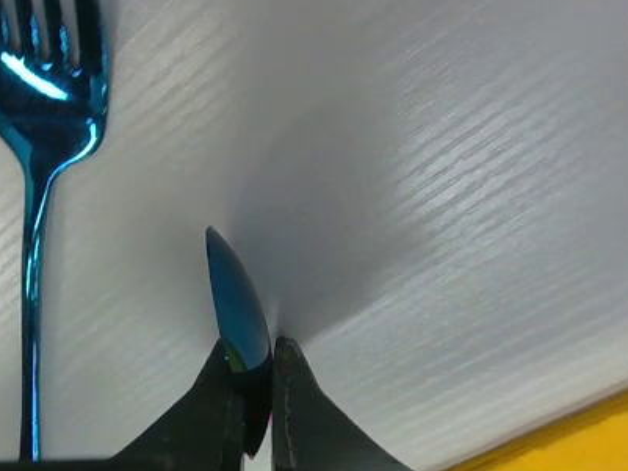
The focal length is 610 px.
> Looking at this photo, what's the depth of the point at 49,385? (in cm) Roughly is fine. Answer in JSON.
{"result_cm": 15}
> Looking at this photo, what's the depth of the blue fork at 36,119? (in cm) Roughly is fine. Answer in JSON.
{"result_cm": 11}
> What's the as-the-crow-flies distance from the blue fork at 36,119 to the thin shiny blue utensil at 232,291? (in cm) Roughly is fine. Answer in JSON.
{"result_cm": 5}
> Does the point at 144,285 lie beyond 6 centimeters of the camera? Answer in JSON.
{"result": true}
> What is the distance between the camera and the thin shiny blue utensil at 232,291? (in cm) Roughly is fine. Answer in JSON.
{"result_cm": 12}
